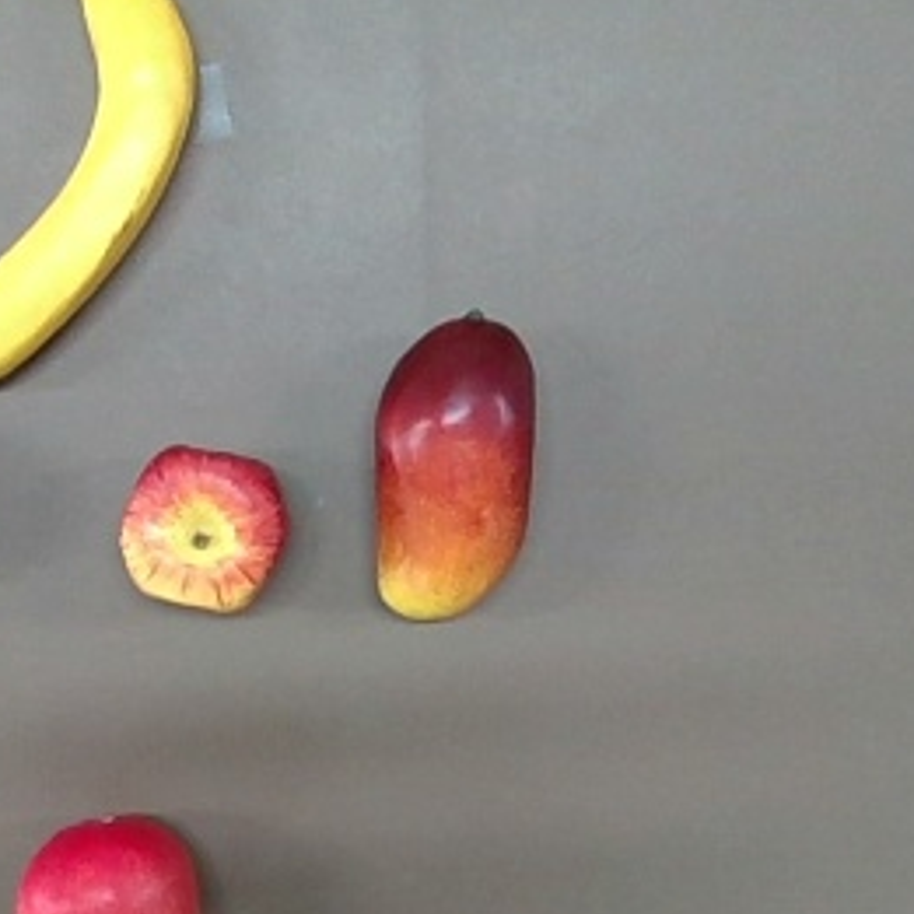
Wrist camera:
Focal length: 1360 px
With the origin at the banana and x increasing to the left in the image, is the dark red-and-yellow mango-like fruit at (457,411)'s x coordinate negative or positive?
Negative.
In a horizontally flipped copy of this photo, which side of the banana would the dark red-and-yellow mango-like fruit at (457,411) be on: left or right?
Left.
